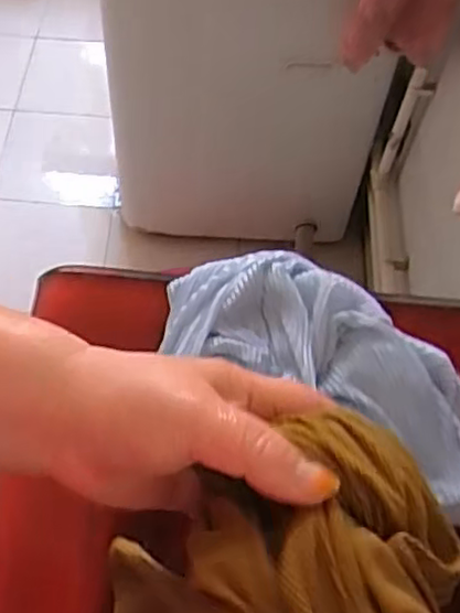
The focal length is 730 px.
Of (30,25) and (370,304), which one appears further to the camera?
(30,25)

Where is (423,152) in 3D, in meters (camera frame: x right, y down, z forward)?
(0.332, -0.268, 1.270)

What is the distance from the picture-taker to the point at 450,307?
2.197ft

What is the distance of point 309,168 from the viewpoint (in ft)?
4.88

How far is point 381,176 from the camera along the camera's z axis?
136.0 centimetres

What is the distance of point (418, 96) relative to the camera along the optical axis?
46.36 inches

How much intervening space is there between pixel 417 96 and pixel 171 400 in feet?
3.33

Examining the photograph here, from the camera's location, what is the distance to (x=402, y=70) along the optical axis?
1171 millimetres

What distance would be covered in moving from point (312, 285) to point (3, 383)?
35.9 cm

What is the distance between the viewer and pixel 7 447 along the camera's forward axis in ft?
1.04

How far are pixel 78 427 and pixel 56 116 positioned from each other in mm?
1651

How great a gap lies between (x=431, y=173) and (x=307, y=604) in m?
1.13

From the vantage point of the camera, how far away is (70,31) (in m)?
1.96

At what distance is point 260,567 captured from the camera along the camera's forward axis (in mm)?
276

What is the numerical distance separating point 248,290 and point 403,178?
31.43 inches

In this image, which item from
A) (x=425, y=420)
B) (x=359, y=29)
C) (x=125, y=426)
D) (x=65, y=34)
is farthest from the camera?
(x=65, y=34)

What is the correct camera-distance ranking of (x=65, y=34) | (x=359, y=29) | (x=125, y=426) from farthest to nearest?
1. (x=65, y=34)
2. (x=359, y=29)
3. (x=125, y=426)

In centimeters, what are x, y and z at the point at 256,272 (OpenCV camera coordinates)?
(2.2, -3.0, 62.3)

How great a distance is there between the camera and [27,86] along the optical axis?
197.1 centimetres

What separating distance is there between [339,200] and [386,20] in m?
0.57

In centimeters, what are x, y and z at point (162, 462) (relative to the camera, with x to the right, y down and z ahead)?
(-2.8, 6.2, 30.2)

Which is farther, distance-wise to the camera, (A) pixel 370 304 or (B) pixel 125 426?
(A) pixel 370 304

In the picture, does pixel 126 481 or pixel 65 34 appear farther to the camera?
pixel 65 34
